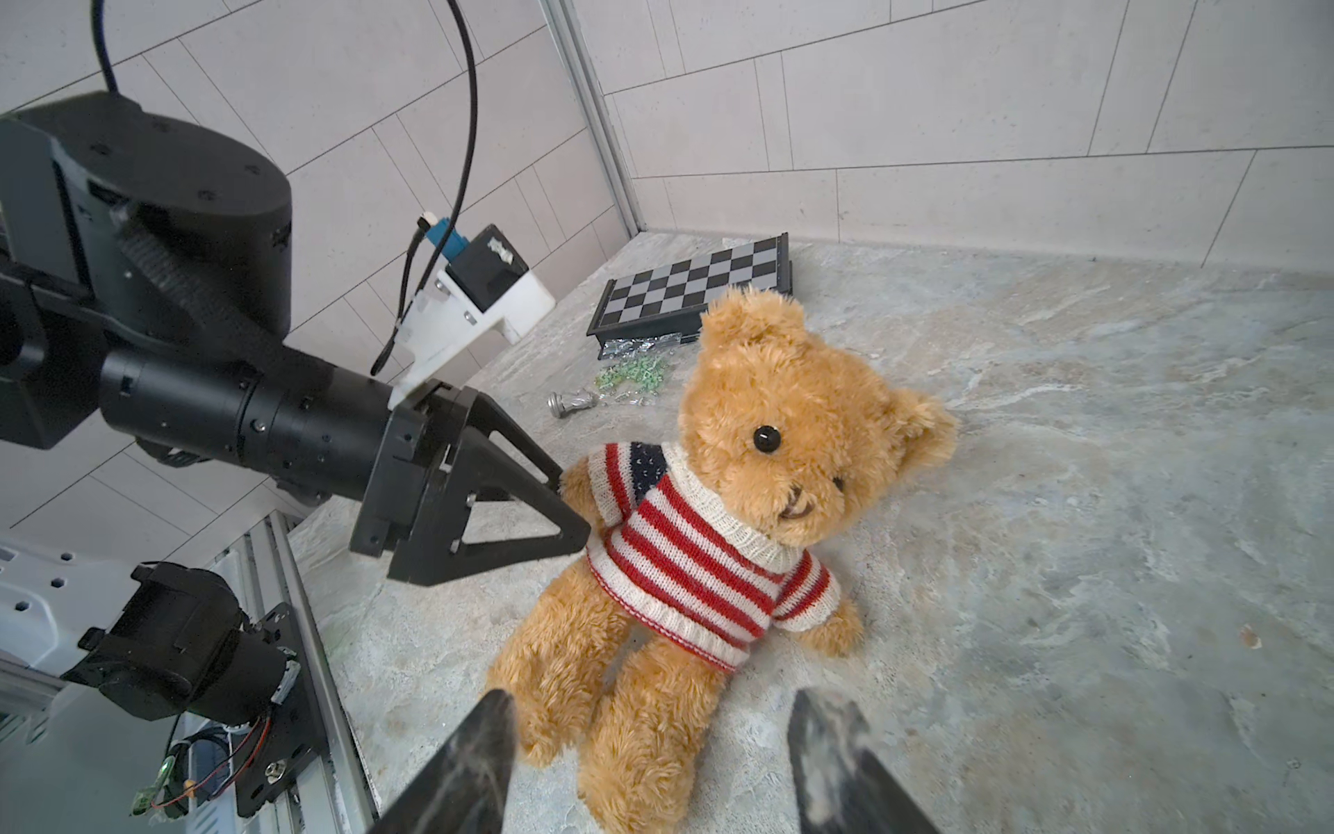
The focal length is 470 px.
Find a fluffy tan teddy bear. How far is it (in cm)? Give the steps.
Pixel: (706, 513)
Opposite edges: (531, 763), (874, 372)
Size in the image = sqrt((874 - 531)^2 + (763 - 372)^2) = 520 px
Physical size ≈ 25.9 cm
Depth = focal length * physical size / size in the image = 470 * 25.9 / 520 = 23.4 cm
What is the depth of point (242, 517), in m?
0.650
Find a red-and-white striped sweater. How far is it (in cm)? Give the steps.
Pixel: (706, 580)
Opposite edges: (590, 477), (770, 624)
Size in the image = sqrt((770 - 590)^2 + (624 - 477)^2) = 232 px
Physical size ≈ 13.4 cm
Depth = focal length * physical size / size in the image = 470 * 13.4 / 232 = 27.1 cm
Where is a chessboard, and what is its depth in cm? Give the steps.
Pixel: (655, 302)
Opposite edges: (589, 327), (791, 271)
Size in the image = sqrt((791 - 589)^2 + (327 - 271)^2) = 210 px
Physical size ≈ 25.2 cm
Depth = focal length * physical size / size in the image = 470 * 25.2 / 210 = 56.4 cm
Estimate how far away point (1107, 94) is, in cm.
38.4
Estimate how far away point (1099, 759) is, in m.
0.228
